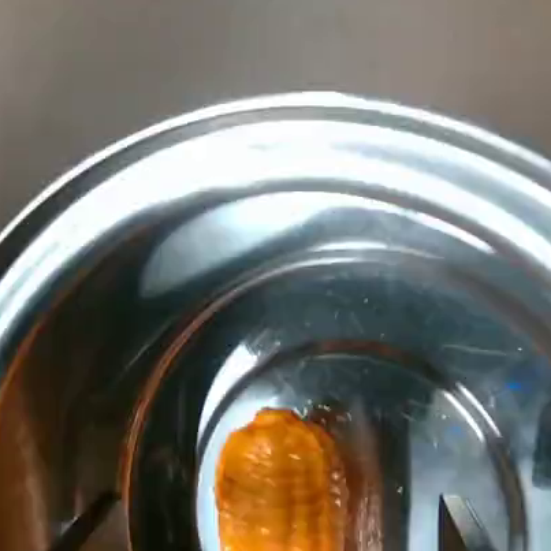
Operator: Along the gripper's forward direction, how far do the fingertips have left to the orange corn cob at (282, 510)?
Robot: ~0.011 m
